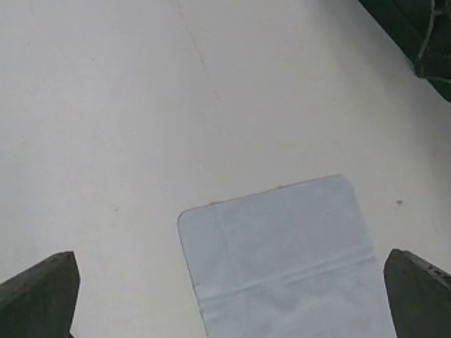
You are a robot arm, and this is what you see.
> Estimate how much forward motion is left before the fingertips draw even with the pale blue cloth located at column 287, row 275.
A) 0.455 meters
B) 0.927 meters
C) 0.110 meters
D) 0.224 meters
C) 0.110 meters
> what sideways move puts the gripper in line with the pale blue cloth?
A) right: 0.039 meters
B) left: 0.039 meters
A) right: 0.039 meters
